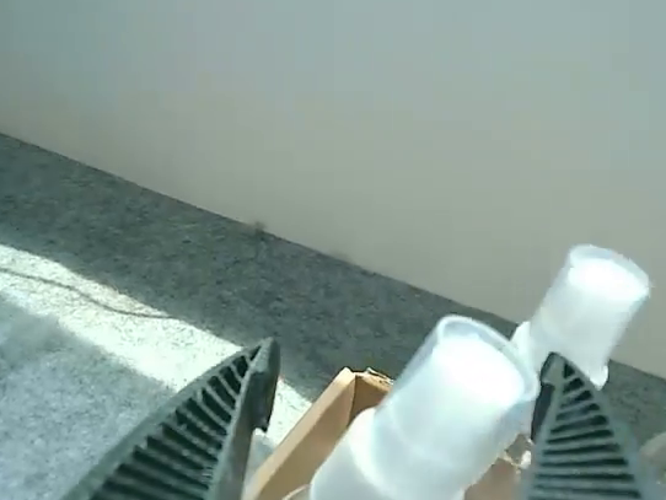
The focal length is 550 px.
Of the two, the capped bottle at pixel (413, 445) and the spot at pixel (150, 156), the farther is the spot at pixel (150, 156).
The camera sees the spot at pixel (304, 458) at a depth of 20.2 cm.
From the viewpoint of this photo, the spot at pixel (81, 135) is 41.2 cm away.
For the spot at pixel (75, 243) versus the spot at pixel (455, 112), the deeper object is the spot at pixel (75, 243).
